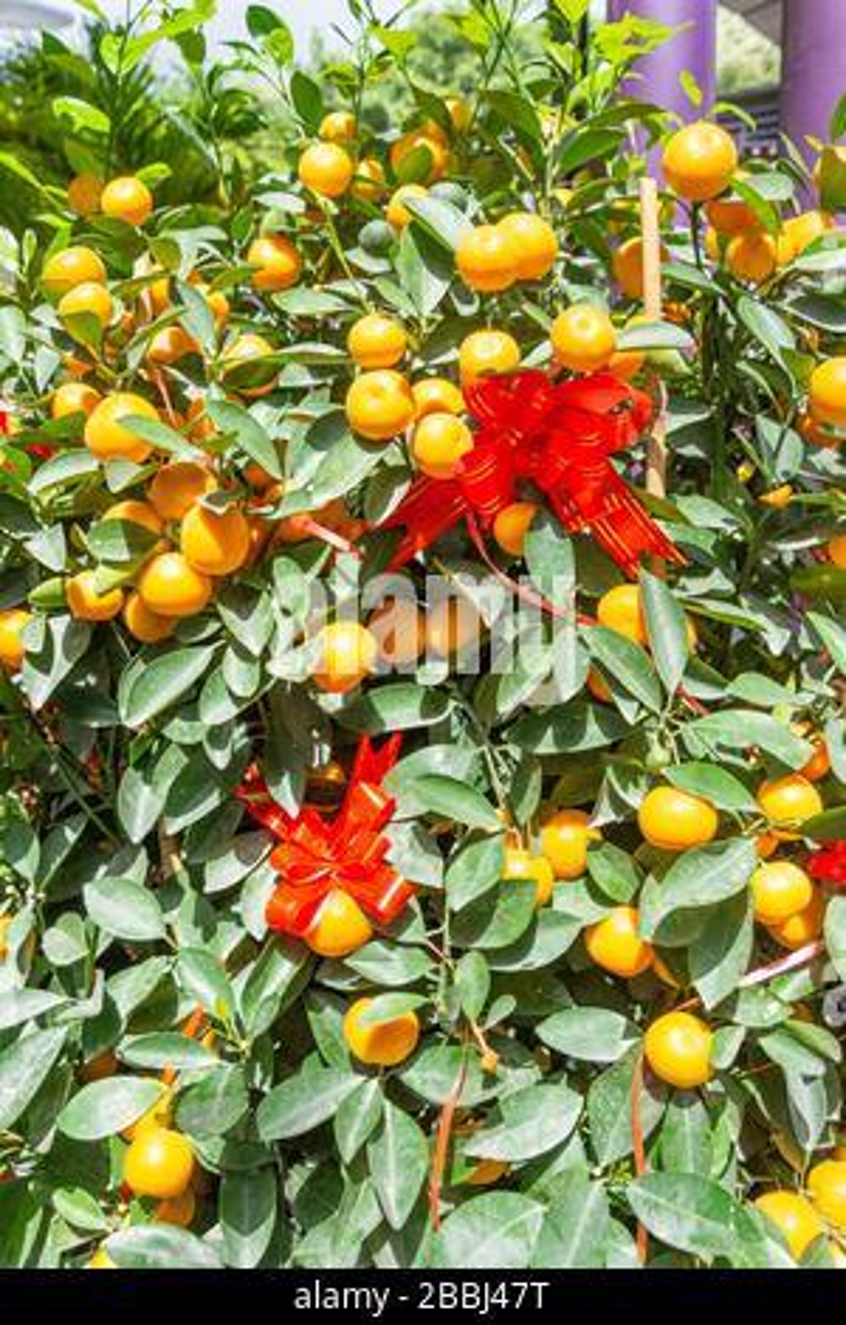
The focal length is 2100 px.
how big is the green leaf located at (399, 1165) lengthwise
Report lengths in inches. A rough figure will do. Approx. 2 in.
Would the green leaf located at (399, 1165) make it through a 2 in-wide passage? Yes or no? Yes.
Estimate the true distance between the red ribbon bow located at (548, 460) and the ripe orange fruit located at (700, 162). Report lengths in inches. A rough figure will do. Approx. 7 in.
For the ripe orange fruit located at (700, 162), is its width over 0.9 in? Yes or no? Yes.
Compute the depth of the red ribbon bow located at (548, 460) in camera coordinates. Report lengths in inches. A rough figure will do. Approx. 42 in.
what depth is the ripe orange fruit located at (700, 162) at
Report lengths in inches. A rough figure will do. Approx. 43 in.
